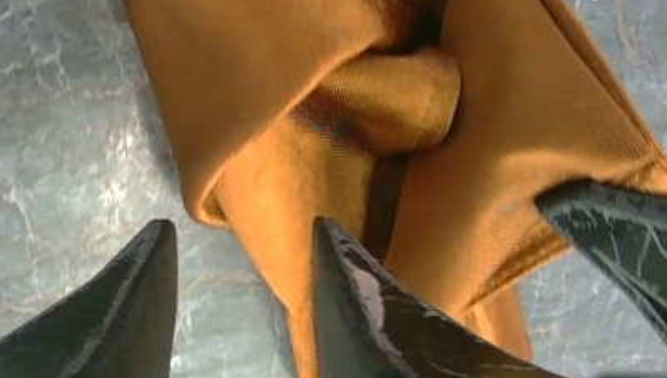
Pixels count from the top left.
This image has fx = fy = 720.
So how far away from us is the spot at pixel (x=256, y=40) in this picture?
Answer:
15.1 centimetres
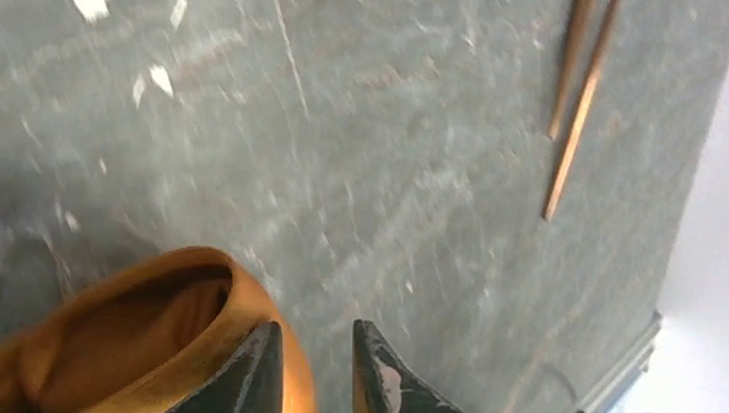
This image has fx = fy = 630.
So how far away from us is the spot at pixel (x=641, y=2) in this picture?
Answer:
38.9 centimetres
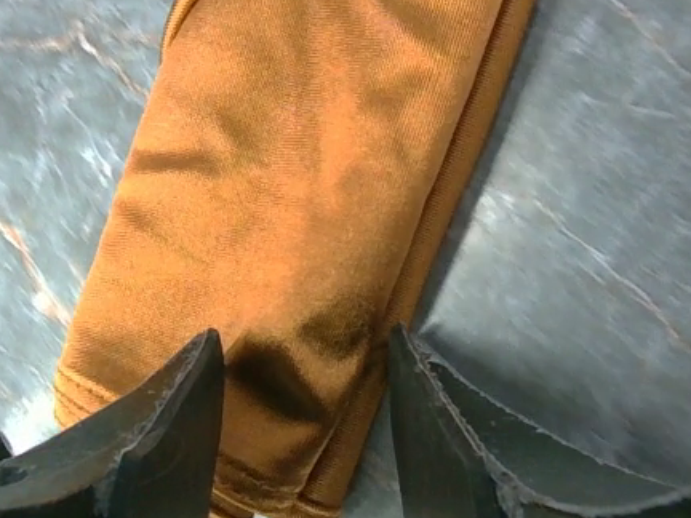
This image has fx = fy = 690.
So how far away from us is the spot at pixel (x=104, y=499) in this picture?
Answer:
6.5 centimetres
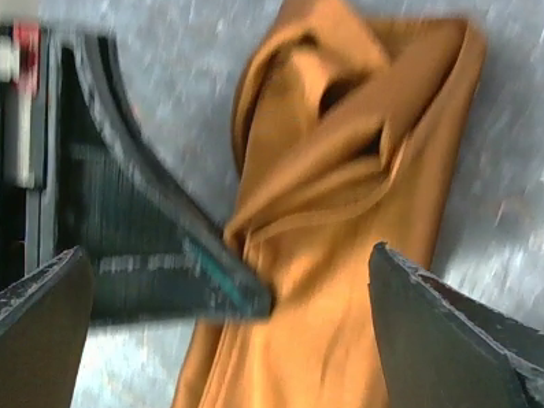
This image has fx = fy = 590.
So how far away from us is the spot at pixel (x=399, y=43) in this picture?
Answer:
22.0 centimetres
